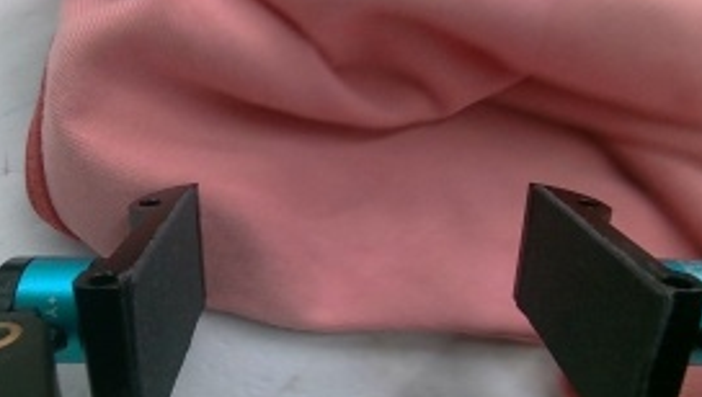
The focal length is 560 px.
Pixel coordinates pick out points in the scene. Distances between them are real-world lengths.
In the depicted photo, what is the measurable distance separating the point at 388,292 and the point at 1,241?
7.5 centimetres

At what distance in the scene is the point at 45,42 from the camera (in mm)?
135

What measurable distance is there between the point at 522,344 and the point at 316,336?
4.0cm

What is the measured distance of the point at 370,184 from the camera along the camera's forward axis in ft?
0.384

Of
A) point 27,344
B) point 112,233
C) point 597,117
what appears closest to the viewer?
point 27,344

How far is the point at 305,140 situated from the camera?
11.4cm

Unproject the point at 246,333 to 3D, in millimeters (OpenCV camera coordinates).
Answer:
(-19, 25, 101)

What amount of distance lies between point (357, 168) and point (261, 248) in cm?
3.2

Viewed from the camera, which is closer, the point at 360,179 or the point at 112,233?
the point at 112,233

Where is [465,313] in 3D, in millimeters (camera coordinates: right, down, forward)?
(21, 21, 106)

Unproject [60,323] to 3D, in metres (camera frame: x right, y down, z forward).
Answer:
(-0.038, 0.016, 0.070)

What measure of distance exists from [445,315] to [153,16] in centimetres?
7.4

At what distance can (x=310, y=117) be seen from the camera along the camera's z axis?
11.2cm

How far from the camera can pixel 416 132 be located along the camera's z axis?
0.439 feet

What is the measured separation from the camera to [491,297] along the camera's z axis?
10.7 cm

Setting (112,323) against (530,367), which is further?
(530,367)

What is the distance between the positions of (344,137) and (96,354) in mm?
71

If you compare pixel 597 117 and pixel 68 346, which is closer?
pixel 68 346

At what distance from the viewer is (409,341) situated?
0.368 feet

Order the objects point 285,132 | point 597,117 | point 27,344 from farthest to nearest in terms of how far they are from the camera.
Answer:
point 597,117 → point 285,132 → point 27,344

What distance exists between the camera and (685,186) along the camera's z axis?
14.6cm

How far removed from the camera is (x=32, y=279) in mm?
72

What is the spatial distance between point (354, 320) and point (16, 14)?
0.115 meters
